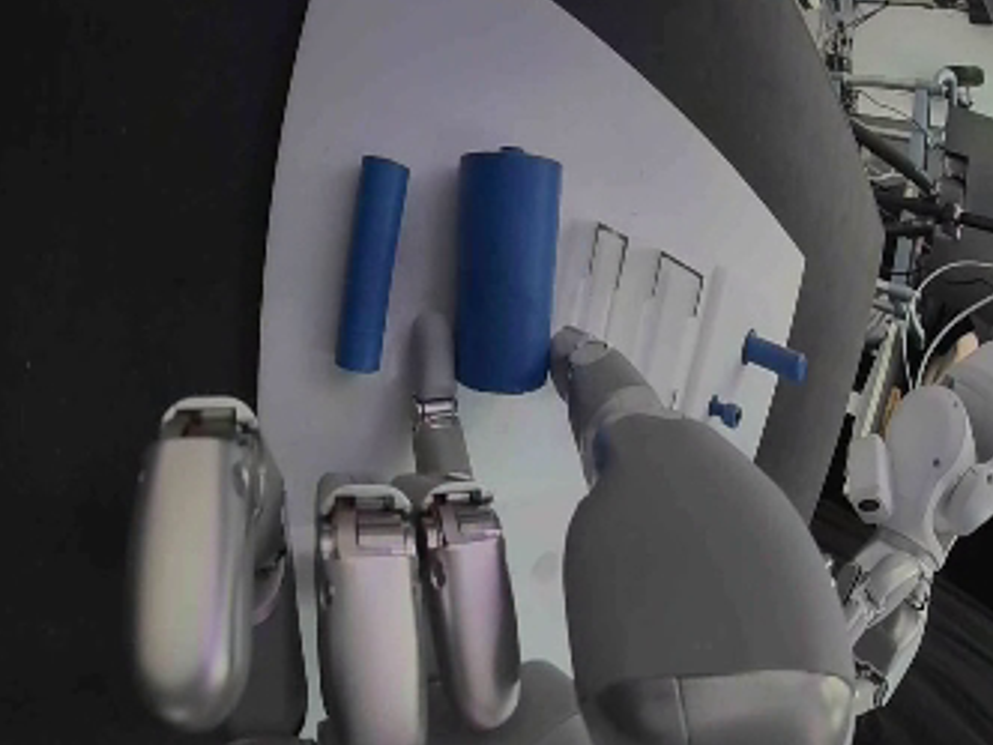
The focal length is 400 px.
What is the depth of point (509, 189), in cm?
11.2
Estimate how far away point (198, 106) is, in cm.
7.7
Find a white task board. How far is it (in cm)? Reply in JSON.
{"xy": [420, 52], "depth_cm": 10.6}
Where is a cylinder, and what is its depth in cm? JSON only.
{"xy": [509, 201], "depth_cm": 11.3}
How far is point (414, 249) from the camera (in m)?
0.127
